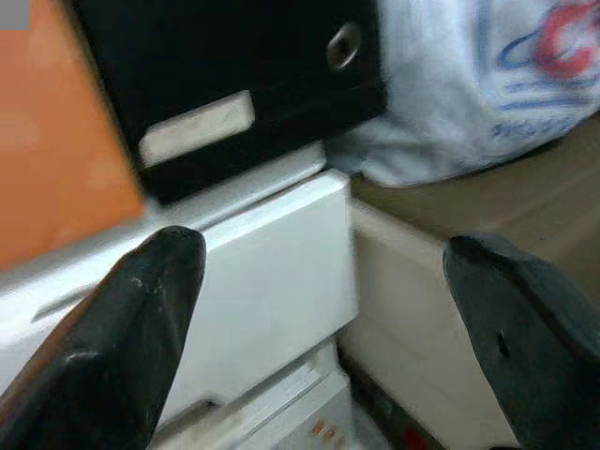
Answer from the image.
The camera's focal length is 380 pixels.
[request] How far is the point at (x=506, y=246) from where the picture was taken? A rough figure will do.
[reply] 8 cm
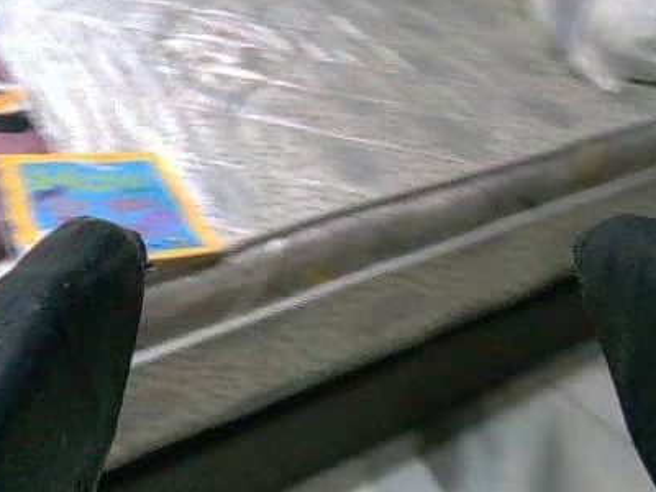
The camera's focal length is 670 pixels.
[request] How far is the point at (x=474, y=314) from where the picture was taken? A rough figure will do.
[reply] 80 cm
